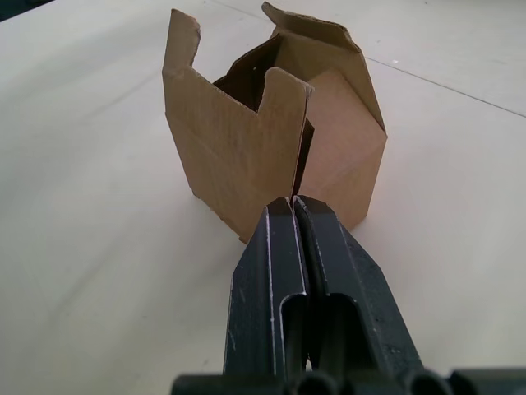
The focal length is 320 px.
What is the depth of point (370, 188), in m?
0.17
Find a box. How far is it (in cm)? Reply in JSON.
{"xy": [289, 125], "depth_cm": 10.1}
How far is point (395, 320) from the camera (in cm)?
6.0
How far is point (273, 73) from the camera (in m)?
0.10
